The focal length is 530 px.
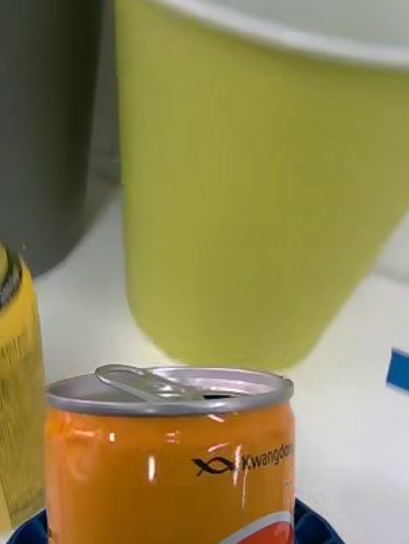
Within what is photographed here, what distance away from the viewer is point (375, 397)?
38.0cm

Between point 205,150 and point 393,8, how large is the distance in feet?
0.59

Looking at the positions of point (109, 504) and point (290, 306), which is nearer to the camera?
point (109, 504)

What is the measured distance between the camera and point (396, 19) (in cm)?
34.5

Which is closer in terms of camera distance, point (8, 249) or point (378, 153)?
point (8, 249)

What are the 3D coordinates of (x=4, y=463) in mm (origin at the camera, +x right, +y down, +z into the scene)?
(-85, 82, 214)

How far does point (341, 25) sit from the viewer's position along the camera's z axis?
1.212 ft

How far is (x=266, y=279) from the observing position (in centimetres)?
30.1

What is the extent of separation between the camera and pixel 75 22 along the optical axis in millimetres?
289

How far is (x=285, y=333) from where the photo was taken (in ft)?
1.13

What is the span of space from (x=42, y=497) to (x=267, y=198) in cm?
19.0

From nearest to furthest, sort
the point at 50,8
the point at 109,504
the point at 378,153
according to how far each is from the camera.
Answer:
the point at 109,504
the point at 378,153
the point at 50,8

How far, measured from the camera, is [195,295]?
12.65 inches

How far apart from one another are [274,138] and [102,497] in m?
0.18

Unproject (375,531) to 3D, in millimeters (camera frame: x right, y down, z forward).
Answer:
(102, 154, 304)

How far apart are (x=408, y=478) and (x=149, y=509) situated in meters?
0.30

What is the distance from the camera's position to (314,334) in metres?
0.37

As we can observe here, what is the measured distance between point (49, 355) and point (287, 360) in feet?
0.55

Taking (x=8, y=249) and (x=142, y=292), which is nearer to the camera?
(x=8, y=249)

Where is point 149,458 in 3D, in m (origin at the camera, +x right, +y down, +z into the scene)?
(-0.009, 0.031, 0.084)

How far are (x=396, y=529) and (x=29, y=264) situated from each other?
0.31m

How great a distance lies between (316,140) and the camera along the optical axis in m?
0.23

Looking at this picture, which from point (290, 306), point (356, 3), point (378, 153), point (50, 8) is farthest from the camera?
point (356, 3)
